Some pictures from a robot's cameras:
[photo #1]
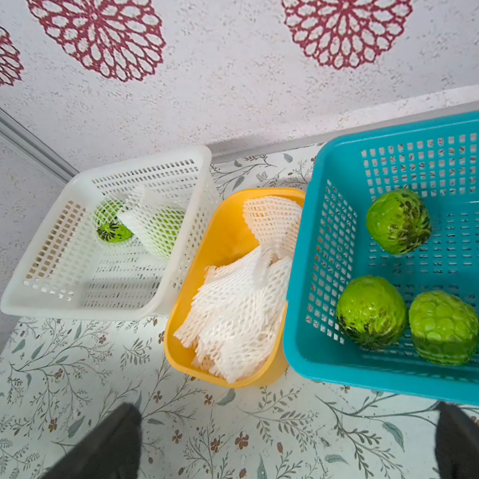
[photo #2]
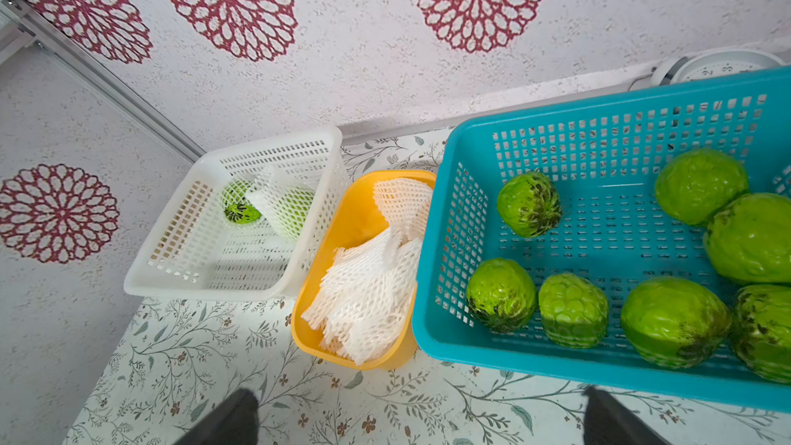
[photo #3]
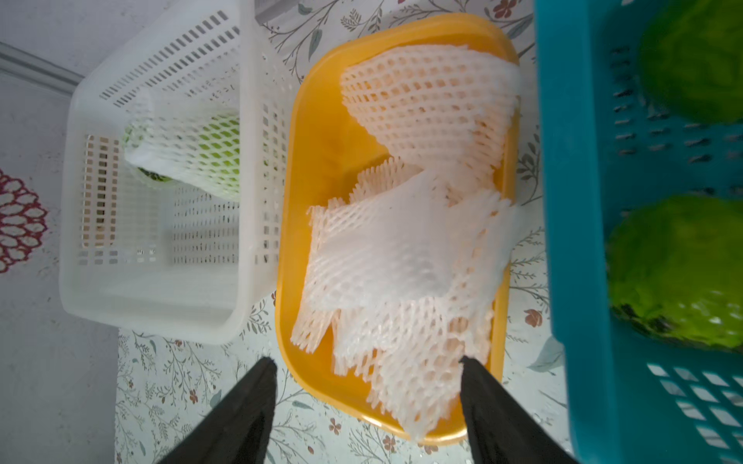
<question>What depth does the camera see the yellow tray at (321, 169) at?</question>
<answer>23.7cm or so.</answer>
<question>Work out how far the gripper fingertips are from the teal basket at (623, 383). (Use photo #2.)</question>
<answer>roughly 15.8cm</answer>
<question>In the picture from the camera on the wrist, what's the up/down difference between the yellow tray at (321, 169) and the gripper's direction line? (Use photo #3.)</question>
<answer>You need 2.6cm up.</answer>
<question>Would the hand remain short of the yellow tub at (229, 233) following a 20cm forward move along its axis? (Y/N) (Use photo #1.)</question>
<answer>Y</answer>
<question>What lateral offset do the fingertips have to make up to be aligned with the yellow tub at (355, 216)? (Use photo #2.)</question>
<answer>10.4cm left, more or less.</answer>
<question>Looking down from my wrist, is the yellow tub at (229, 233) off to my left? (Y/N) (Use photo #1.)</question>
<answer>Y</answer>
